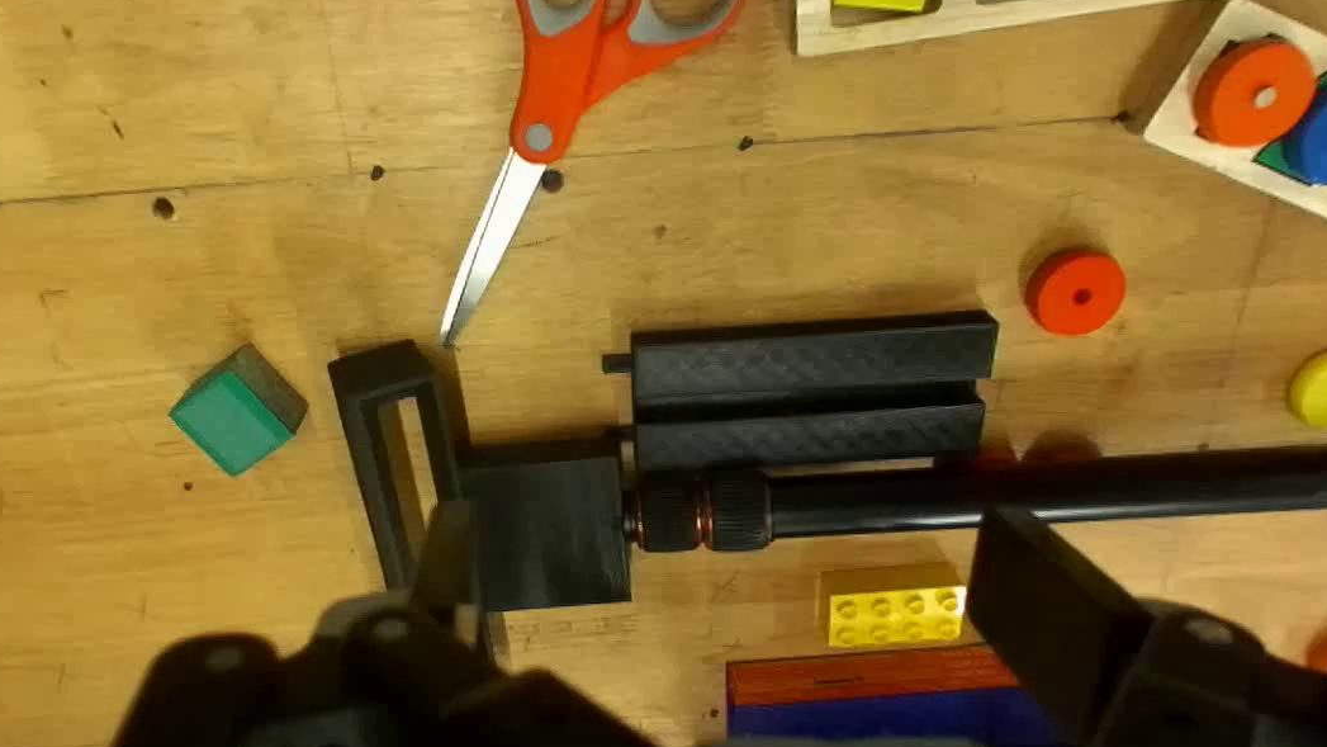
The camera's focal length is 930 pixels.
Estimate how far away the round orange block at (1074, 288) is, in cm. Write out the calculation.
True span ≈ 3.9 cm
Endpoints: (1056, 251), (1095, 331)
Span in pixels = √((1095 - 1056)² + (331 - 251)²) = 89 px
Depth = focal length · true span / span in pixels = 930 · 3.9 / 89 = 40.8 cm
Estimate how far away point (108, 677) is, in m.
0.497
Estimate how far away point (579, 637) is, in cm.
48.0
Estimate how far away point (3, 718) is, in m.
0.513
